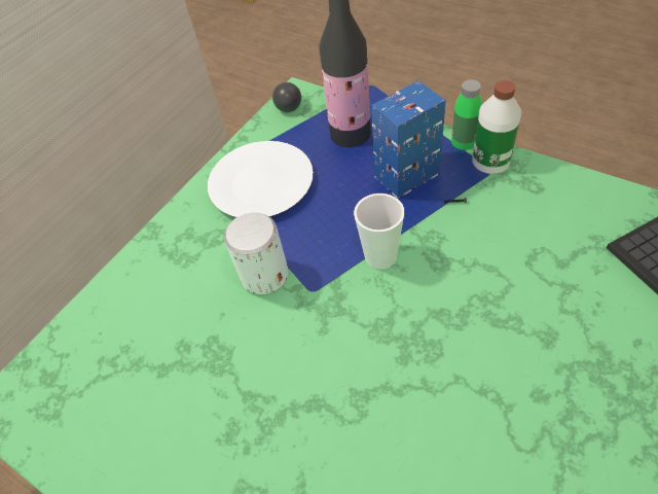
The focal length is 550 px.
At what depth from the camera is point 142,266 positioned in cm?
87.8

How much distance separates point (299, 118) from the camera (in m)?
1.057

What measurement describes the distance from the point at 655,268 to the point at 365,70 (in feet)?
1.716

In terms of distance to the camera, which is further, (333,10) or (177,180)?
(177,180)

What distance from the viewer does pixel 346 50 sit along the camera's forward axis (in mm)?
840

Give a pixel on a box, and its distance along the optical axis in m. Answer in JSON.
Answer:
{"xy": [407, 138], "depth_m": 0.814}

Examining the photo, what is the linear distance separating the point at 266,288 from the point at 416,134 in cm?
32.2

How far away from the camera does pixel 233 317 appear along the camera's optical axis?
803 millimetres

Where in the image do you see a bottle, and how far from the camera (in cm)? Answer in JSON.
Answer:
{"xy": [467, 115], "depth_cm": 90.0}

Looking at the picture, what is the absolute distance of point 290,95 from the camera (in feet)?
3.375

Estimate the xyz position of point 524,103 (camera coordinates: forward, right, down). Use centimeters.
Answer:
(197.0, 70.7, -51.8)

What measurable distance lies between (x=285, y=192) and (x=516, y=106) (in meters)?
0.395

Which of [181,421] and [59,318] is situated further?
[59,318]

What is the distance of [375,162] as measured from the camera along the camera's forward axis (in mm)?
906

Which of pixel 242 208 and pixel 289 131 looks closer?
pixel 242 208

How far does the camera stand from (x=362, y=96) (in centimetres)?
91.5

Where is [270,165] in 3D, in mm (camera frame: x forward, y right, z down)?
(979, -104, -147)

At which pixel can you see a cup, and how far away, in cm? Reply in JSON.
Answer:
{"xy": [379, 217], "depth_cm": 80.9}

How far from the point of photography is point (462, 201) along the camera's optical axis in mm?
884

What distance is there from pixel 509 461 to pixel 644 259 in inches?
13.96
